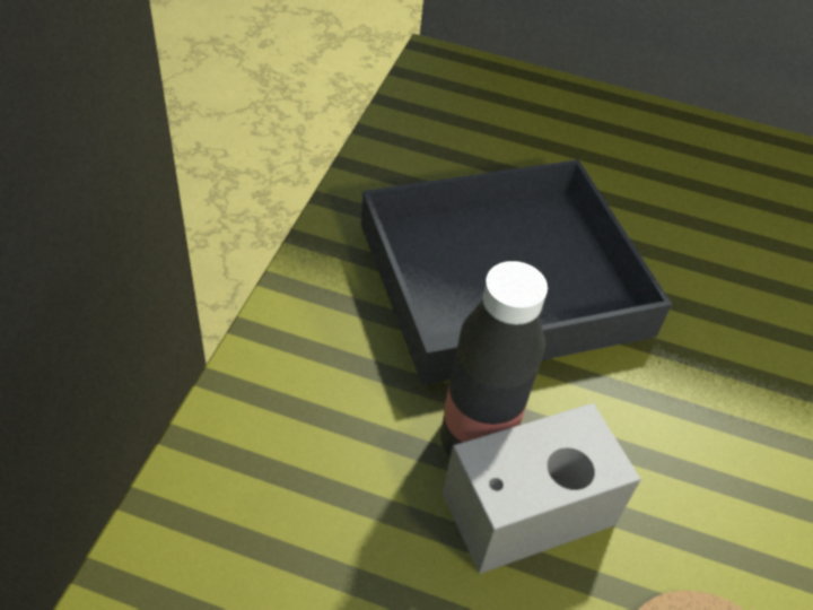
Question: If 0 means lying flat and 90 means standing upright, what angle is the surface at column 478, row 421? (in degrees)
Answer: 90

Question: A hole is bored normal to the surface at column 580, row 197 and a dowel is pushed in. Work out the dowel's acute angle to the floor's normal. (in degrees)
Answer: 90

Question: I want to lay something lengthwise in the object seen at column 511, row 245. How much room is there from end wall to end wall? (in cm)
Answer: 16.4

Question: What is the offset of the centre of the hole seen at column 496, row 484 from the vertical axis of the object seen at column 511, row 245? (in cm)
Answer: 19.8

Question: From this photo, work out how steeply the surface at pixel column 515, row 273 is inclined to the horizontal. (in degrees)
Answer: 0

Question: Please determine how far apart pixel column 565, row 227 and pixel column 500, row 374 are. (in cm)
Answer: 24.2

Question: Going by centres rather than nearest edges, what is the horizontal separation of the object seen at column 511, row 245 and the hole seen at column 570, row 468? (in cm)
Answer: 18.5

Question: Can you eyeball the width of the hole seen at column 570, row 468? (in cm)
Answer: 2.6

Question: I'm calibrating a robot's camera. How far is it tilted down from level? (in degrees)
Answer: 49

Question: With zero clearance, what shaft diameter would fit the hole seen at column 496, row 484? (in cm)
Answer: 0.8

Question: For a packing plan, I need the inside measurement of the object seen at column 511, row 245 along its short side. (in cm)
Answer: 14.3

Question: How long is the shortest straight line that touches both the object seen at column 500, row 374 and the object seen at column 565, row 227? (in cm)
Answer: 2.2

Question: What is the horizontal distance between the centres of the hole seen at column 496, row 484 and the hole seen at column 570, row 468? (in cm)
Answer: 4.3

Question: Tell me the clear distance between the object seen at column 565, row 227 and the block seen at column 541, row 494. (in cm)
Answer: 7.0

